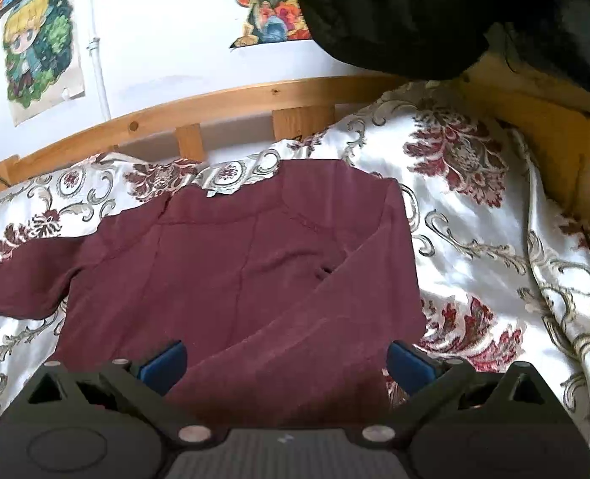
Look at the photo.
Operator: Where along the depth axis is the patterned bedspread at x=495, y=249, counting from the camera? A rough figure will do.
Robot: Maybe 11 inches.
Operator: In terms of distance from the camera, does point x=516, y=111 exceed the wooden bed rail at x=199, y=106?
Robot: no
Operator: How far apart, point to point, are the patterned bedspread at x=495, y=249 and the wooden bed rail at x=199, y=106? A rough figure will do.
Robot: Straight line: 21 inches.
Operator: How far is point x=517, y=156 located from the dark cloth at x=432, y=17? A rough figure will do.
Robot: I get 9 inches.
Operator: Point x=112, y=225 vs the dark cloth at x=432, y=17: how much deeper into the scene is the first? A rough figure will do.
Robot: Around 8 inches, I think.
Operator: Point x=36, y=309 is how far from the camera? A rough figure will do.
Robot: Point x=36, y=309 sits about 13 inches away.
